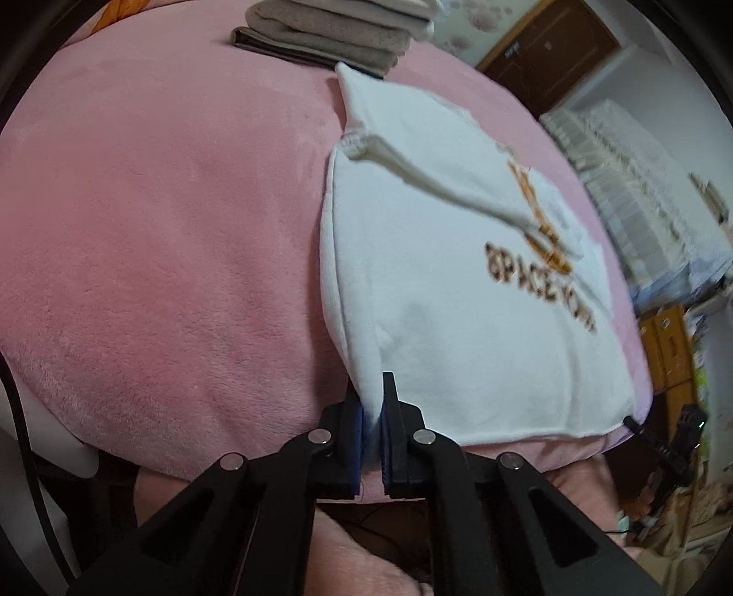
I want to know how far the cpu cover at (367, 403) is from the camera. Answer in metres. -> No cpu cover in this image
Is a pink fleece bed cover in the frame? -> Yes
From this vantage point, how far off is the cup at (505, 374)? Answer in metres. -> No cup visible
